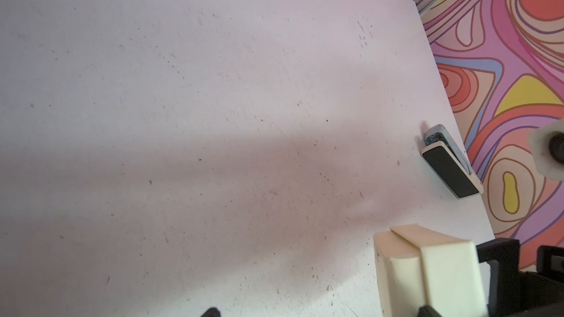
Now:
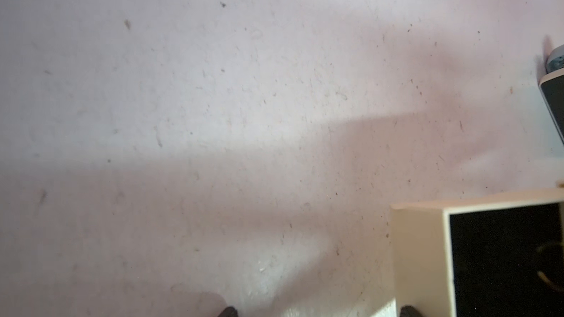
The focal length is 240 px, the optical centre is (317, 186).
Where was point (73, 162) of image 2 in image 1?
[123, 258]
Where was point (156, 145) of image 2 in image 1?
[165, 242]
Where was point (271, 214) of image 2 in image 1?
[232, 272]
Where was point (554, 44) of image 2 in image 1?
[429, 125]
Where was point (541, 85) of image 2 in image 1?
[422, 154]
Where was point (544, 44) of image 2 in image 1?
[421, 126]
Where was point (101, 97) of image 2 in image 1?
[137, 222]
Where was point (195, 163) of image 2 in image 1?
[187, 248]
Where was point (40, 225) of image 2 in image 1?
[106, 295]
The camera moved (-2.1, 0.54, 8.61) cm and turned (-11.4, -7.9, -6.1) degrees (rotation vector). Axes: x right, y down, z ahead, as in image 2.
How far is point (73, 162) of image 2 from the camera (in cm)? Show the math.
In image 1: (123, 258)
Lens distortion: small
Corrected for the turn = (123, 258) rotated by (11.4, 7.9, 6.1) degrees = (174, 187)
Parallax in x = 174 − 73 = 101 px
Pixels from centre = 174 − 317 = -143 px
Depth = (focal length × move right − pixels from centre × move ahead) ÷ parallax = (240 × (-2.1) − (-143) × 8.61) ÷ 101 = (-504 − (-1231.23)) ÷ 101 = 727.23 ÷ 101 = 7.2 cm
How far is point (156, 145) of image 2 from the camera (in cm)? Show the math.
In image 1: (165, 242)
Lens distortion: small
Corrected for the turn = (165, 242) rotated by (11.4, 7.9, 6.1) degrees = (208, 178)
Parallax in x = 208 − 156 = 52 px
Pixels from centre = 208 − 317 = -109 px
Depth = (focal length × move right − pixels from centre × move ahead) ÷ parallax = (240 × (-2.1) − (-109) × 8.61) ÷ 52 = (-504 − (-938.49)) ÷ 52 = 434.49 ÷ 52 = 8.4 cm
